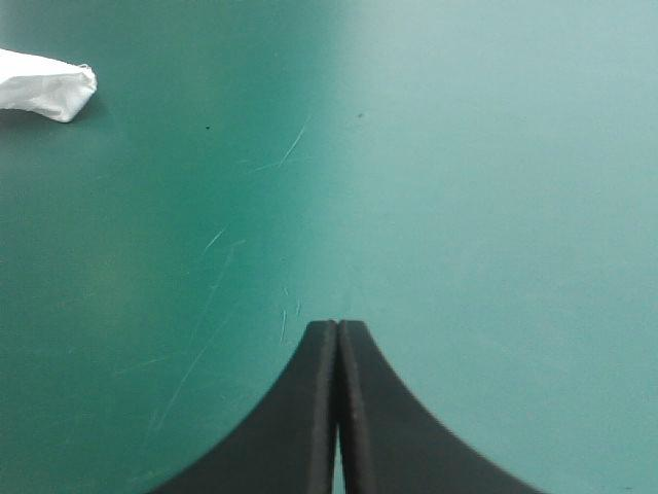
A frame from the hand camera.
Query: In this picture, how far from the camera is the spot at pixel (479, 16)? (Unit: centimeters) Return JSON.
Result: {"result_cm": 35.5}
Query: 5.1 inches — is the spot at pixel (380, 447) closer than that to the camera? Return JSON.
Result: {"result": true}
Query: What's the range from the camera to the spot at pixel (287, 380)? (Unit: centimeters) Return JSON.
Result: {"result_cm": 9.0}
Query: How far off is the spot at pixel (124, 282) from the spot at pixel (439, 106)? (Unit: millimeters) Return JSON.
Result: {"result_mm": 197}
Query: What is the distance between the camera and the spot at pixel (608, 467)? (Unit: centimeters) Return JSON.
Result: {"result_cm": 17.8}
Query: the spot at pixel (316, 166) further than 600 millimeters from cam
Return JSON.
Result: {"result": false}
